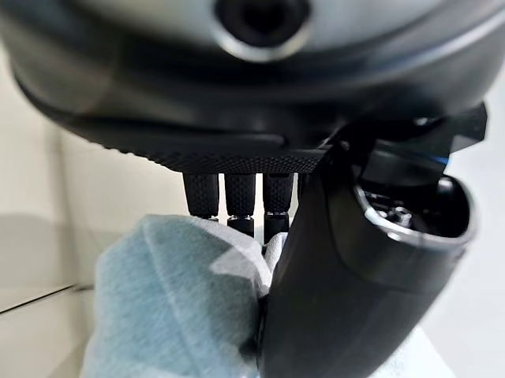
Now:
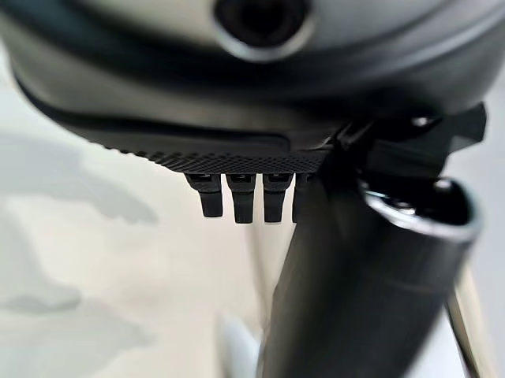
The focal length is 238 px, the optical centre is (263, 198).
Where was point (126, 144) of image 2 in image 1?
on the gripper
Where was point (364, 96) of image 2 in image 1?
on the gripper
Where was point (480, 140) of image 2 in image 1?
on the gripper
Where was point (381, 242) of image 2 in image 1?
on the gripper
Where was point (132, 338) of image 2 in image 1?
out of view
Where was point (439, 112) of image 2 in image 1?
on the gripper
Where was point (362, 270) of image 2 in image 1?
on the gripper
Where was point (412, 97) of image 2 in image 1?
on the gripper
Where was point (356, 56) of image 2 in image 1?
on the gripper
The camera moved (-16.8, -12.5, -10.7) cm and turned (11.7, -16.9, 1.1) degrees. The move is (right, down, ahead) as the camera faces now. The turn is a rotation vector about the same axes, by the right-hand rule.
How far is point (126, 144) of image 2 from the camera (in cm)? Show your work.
Same point in image 1: it moves with the camera, so can't triangulate
Depth: about 6.6 cm
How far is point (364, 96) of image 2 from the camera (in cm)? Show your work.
Same point in image 1: it moves with the camera, so can't triangulate
Depth: about 4.7 cm
